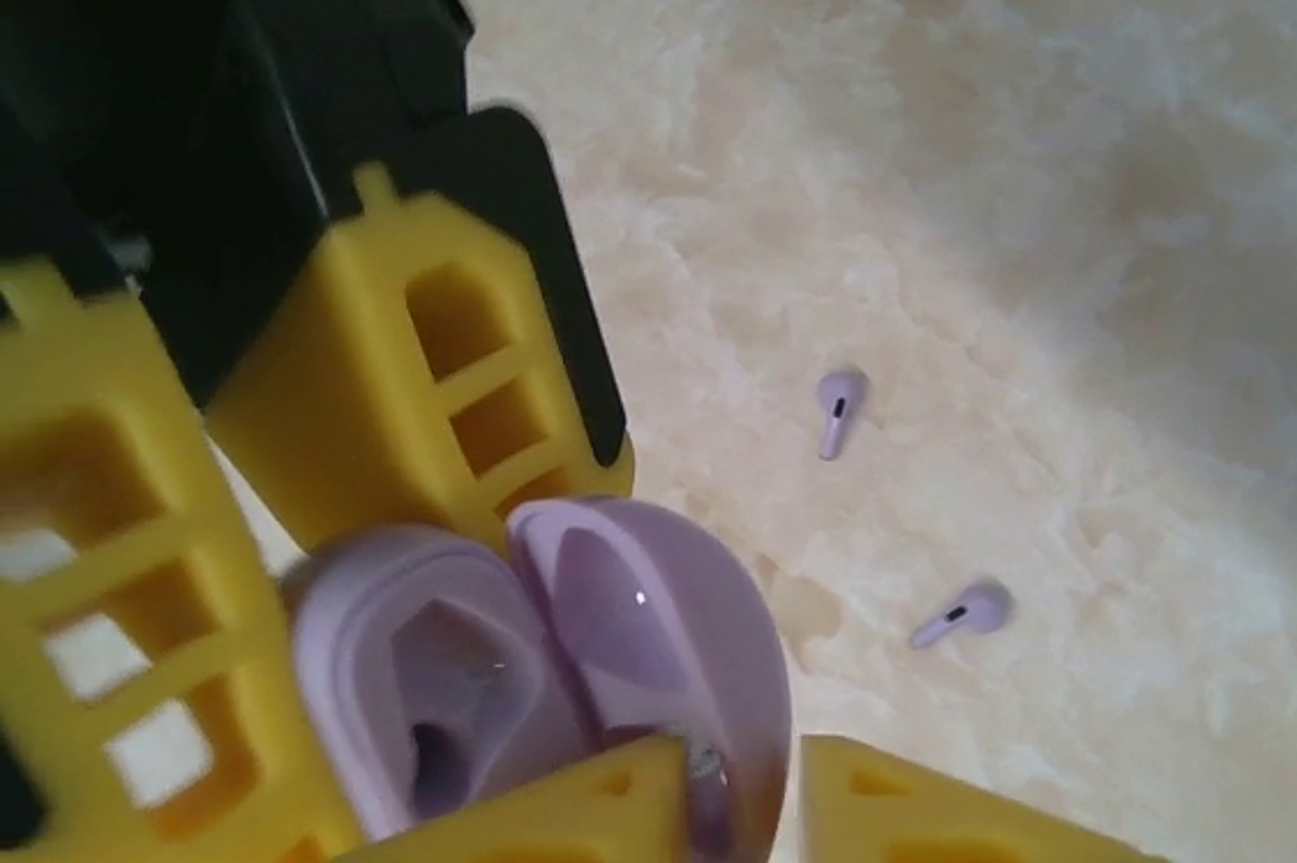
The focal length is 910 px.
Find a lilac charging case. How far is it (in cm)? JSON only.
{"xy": [465, 672], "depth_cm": 8.5}
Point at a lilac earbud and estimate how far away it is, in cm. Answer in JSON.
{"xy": [843, 388], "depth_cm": 34.0}
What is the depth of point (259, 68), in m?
0.07
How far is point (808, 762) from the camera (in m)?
0.08
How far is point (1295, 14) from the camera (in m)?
0.36
